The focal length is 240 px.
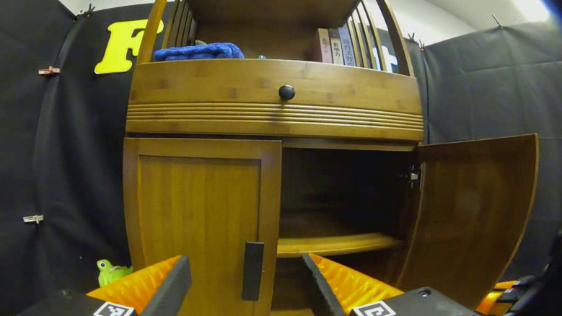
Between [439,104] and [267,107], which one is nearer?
[267,107]

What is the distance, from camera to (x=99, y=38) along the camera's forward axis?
0.66m

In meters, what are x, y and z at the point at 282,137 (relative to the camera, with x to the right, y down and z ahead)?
(0.003, -0.038, 0.380)

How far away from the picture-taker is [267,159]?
0.38 meters

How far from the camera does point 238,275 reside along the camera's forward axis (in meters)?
0.38

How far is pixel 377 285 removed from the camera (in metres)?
0.10

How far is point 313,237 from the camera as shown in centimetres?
46.3

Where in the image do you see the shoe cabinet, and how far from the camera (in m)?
(275, 103), 0.375 m

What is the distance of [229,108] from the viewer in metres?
0.37

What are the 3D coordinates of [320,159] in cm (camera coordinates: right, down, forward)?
(12.8, 0.7, 73.4)

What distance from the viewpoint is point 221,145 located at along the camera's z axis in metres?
0.36

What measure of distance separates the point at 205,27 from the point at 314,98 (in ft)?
2.25

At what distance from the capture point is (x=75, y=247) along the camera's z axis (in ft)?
2.09

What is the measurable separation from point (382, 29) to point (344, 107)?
1049mm

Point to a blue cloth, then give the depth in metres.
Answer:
(199,52), 0.402 metres

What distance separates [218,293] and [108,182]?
2.195 feet

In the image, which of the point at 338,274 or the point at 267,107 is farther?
the point at 267,107

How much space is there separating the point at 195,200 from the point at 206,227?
0.06 m

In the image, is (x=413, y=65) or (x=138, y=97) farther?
(x=413, y=65)
